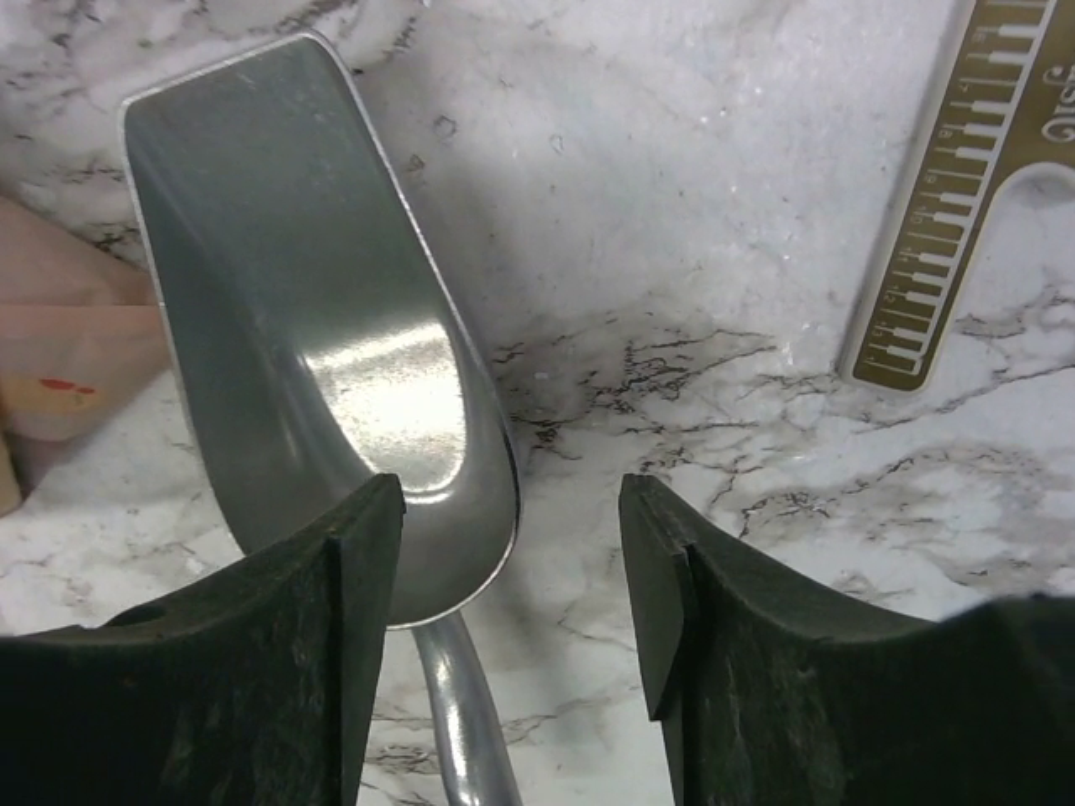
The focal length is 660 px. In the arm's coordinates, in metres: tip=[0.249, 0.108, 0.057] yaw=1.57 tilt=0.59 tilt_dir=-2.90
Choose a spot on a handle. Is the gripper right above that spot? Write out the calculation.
Handle: at (476, 764)
Going straight down, the gripper lands at: (538, 422)
Error right in the picture ≈ -0.013 m
Error up in the picture ≈ -0.087 m
Picture right, in the arm's axes = (cos(yaw), sin(yaw)) = (cos(1.57), sin(1.57)) = (0.001, 1.000)
Picture up, in the arm's axes = (-sin(yaw), cos(yaw)) = (-1.000, 0.001)
Move = error right · picture right + error up · picture up = -0.013 · (0.001, 1.000) + (-0.087) · (-1.000, 0.001) = (0.087, -0.013) m
Goal = tip + move = (0.249, 0.108) + (0.087, -0.013) = (0.336, 0.095) m
Distance to move = √(0.087² + (-0.013)²) = 0.088 m
Lined up (within 0.02 m)? 0.088 ≥ 0.02, so no
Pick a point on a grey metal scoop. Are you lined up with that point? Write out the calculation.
Grey metal scoop: at (330, 365)
Going straight down, the gripper lands at: (538, 422)
Error right in the picture ≈ -0.062 m
Error up in the picture ≈ 0.016 m
Picture right, in the arm's axes = (cos(yaw), sin(yaw)) = (cos(1.57), sin(1.57)) = (0.001, 1.000)
Picture up, in the arm's axes = (-sin(yaw), cos(yaw)) = (-1.000, 0.001)
Move = error right · picture right + error up · picture up = -0.062 · (0.001, 1.000) + 0.016 · (-1.000, 0.001) = (-0.016, -0.062) m
Goal = tip + move = (0.249, 0.108) + (-0.016, -0.062) = (0.233, 0.046) m
Distance to move = √((-0.016)² + (-0.062)²) = 0.064 m
Lined up (within 0.02 m)? 0.064 ≥ 0.02, so no
